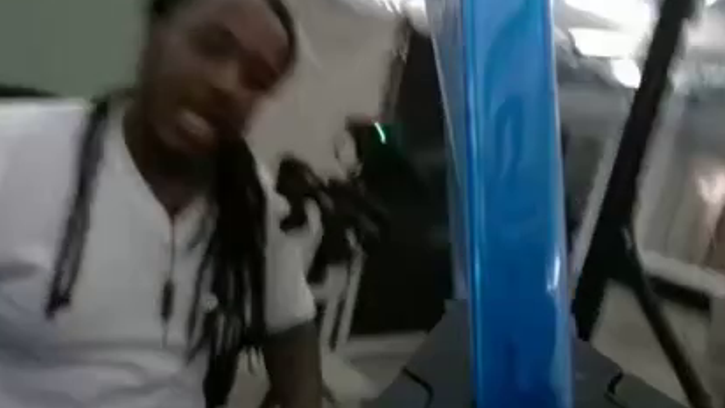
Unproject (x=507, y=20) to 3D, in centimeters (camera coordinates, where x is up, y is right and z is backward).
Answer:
(2.2, 1.7, -6.7)

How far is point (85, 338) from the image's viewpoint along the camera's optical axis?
58.9 cm

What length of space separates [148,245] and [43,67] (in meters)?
1.496

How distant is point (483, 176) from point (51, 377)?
0.629m

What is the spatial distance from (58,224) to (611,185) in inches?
23.62

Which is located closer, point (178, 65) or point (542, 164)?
point (542, 164)

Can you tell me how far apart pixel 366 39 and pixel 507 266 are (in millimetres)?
2618

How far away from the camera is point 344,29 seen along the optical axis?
251.1cm

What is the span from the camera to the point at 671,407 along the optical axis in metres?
0.060

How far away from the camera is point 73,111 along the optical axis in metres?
0.608

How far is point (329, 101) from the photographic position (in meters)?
2.490

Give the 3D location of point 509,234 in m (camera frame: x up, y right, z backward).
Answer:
(-0.003, 0.017, -0.063)

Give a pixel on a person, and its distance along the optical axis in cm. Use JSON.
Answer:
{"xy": [136, 292], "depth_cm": 61.0}

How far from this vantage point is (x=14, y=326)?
0.569 m

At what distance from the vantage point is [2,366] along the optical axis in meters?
0.576

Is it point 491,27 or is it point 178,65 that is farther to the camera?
point 178,65

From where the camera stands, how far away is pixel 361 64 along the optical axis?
101.01 inches

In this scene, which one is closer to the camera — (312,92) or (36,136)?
(36,136)
